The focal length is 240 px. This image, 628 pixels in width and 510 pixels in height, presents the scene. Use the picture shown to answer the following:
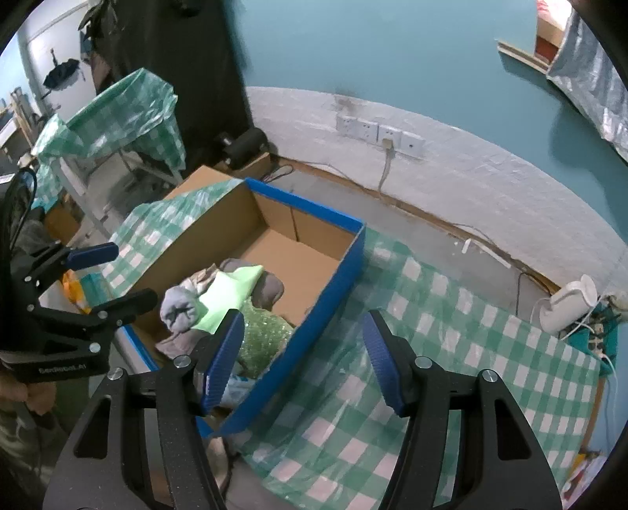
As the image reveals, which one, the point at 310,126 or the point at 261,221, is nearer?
the point at 261,221

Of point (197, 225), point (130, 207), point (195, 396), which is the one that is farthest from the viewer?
point (130, 207)

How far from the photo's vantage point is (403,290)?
340mm

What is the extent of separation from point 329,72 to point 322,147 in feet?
1.152

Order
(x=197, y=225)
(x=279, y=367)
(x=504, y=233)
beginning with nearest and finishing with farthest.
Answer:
(x=279, y=367) → (x=197, y=225) → (x=504, y=233)

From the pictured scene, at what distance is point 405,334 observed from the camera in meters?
0.309

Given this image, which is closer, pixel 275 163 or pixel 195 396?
pixel 195 396

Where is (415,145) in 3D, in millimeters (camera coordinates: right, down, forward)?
(379, -368, 702)

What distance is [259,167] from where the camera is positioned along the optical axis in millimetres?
1109

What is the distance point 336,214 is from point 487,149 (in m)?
0.619

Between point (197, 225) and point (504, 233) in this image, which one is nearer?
point (197, 225)

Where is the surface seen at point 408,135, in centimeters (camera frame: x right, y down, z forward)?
(35.3, -39.9, 68.9)

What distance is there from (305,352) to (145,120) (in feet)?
2.407

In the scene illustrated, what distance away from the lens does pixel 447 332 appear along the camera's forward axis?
0.304 meters

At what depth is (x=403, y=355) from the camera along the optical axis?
8.0cm

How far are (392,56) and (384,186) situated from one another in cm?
52.6

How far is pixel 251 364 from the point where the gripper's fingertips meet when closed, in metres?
0.201

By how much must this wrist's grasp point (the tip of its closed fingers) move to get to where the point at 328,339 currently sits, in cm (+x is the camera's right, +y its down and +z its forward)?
(3.3, 8.0, 18.5)

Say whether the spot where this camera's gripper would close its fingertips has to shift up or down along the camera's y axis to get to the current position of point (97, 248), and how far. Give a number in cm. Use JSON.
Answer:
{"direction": "up", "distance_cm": 4.1}

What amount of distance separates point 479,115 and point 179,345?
0.871 metres

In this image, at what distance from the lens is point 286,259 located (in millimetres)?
419

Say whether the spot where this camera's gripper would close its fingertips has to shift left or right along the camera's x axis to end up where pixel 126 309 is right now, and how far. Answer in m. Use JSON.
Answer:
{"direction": "left", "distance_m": 0.120}

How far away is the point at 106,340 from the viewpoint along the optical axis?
0.330ft

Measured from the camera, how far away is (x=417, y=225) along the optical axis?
0.881m

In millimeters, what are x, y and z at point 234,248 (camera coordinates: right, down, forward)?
(-128, -10, 440)

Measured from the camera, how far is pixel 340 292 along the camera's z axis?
1.054 ft

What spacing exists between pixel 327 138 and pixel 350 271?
0.787 m
